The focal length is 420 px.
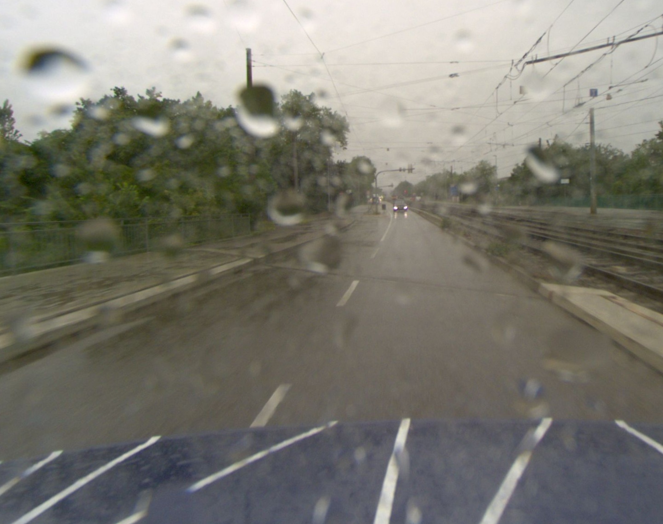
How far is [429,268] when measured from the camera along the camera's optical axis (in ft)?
34.5

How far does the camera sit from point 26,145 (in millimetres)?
23325

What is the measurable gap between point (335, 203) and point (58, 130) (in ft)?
154

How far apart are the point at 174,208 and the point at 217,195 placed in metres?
2.90

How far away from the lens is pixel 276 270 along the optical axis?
1195 centimetres

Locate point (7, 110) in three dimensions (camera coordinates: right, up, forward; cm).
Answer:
(-2771, 1346, 4100)

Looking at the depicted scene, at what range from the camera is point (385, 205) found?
54.3 metres

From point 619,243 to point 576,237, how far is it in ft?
5.57

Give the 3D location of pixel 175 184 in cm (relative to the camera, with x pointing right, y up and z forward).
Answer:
(-758, 399, 2248)

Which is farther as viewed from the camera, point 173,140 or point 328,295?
point 173,140

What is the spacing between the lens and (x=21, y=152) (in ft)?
75.1

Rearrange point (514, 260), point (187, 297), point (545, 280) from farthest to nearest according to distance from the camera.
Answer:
point (514, 260), point (187, 297), point (545, 280)

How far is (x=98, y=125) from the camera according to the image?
30.2 meters

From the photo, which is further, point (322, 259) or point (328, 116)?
point (328, 116)

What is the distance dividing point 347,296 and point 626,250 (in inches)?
363

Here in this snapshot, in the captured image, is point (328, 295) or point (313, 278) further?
point (313, 278)

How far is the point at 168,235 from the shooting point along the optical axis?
20599mm

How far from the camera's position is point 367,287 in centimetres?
888

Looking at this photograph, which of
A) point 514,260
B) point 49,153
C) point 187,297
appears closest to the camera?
point 187,297

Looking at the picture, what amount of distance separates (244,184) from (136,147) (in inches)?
254

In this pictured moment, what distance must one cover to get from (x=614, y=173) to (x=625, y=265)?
191 feet

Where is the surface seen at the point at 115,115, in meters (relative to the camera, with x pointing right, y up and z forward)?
(-12.20, 8.61, 26.05)

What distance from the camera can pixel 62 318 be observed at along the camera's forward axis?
713 centimetres
